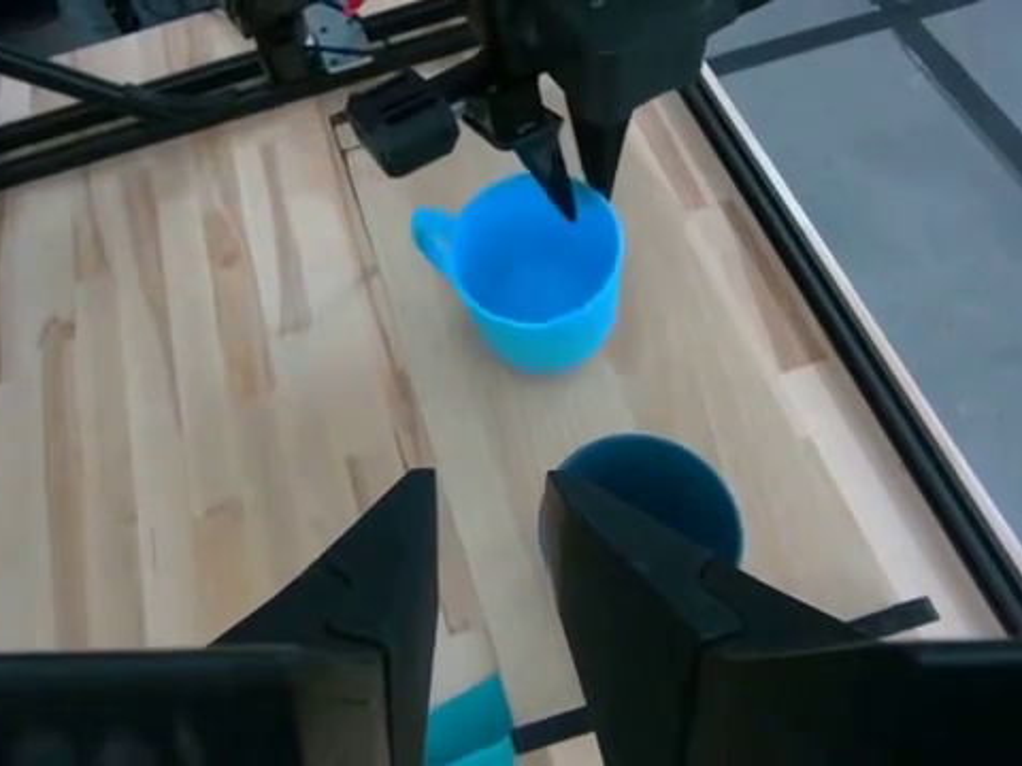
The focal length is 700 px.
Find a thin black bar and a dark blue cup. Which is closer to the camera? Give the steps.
Thin black bar: pixel (1010, 596), depth ≈ 45.3 cm
Dark blue cup: pixel (641, 467), depth ≈ 29.8 cm
Comparison: 29.8 < 45.3
Answer: dark blue cup
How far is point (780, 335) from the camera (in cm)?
56.6
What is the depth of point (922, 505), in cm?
49.7
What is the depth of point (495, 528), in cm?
38.3
